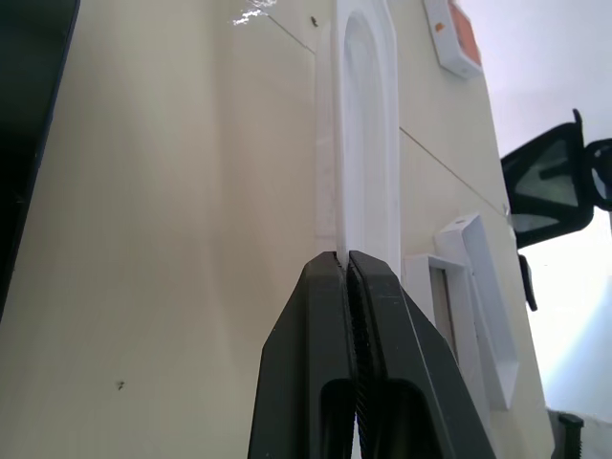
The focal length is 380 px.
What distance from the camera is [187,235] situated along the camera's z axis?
139mm

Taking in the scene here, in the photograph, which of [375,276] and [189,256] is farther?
[189,256]

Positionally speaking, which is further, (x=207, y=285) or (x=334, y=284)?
(x=207, y=285)

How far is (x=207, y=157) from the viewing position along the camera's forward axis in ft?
0.505

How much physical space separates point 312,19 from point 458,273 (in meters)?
0.238

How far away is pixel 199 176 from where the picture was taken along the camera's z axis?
14.9 cm

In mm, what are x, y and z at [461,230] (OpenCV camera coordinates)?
(138, 0, 334)

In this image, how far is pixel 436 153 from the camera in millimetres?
406

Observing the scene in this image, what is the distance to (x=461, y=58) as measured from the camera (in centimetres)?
46.9

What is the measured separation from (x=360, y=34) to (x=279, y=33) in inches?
3.05

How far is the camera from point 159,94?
14.2 centimetres

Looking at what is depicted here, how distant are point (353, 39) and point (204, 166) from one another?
7.7cm

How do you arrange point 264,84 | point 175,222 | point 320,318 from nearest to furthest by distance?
point 320,318 < point 175,222 < point 264,84

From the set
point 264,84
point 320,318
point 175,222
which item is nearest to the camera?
point 320,318

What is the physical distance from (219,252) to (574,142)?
1148mm

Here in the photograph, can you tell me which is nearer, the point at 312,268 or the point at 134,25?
the point at 312,268

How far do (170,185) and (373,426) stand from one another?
109mm

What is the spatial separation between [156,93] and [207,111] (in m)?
0.023

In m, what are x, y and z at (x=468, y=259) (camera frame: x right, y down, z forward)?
(0.144, 0.025, 0.333)

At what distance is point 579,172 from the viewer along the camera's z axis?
101.0cm

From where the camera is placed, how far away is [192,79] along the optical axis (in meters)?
0.156

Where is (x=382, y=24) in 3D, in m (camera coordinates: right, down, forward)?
(0.032, -0.088, 0.159)

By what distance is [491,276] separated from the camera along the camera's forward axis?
39.6 centimetres
